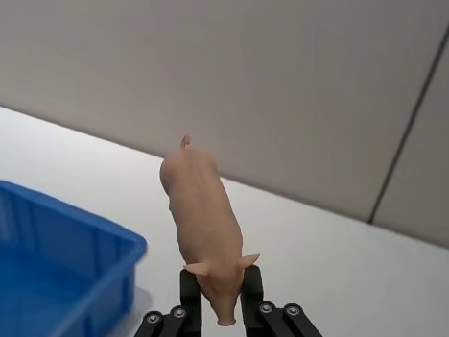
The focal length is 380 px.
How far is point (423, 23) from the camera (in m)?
0.39
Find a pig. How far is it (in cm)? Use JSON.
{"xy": [209, 238], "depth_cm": 16.6}
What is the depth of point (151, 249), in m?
0.41
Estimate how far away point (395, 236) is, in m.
0.48
